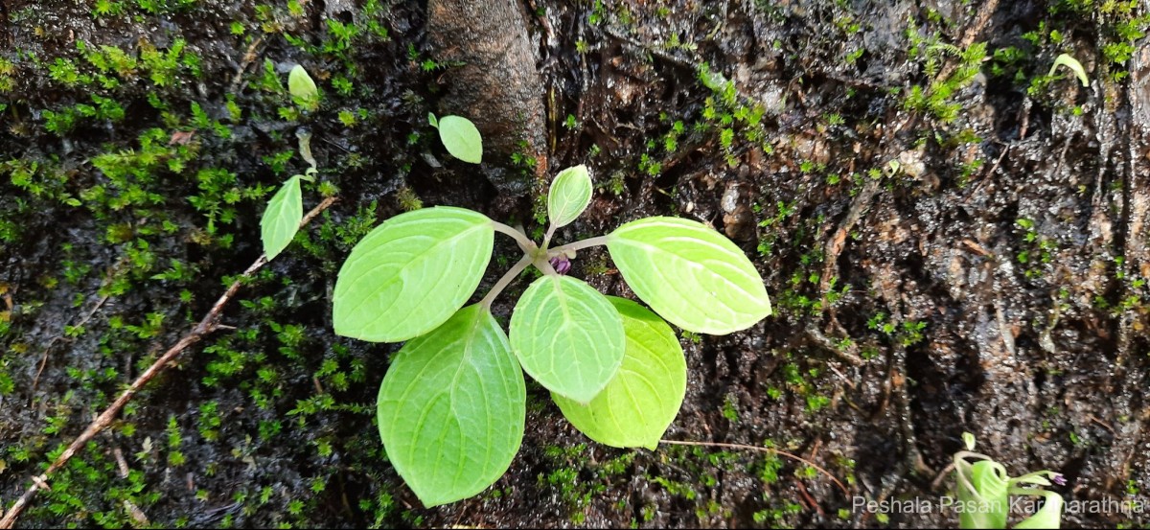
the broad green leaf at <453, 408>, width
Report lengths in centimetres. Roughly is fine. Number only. 3
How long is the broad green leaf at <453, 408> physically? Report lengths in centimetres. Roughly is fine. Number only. 5
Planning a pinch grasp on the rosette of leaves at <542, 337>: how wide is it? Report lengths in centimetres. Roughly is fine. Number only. 9
